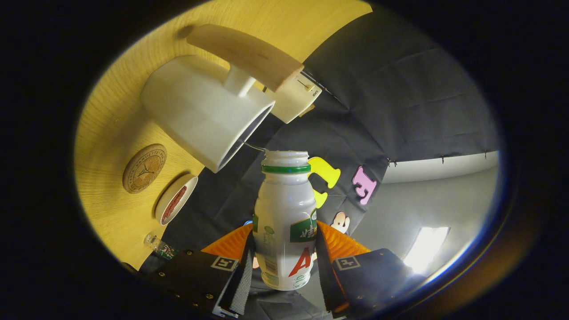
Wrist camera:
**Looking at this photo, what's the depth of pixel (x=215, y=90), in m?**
Approximately 0.075 m.

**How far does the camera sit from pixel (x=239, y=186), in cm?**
That's 71.3 cm.

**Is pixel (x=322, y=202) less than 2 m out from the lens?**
Yep.

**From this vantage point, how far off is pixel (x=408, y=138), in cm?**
About 97.4 cm from the camera.

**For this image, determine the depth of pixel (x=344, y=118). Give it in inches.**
About 41.2 in from the camera.

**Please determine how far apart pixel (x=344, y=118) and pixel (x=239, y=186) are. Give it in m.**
Around 0.950 m.

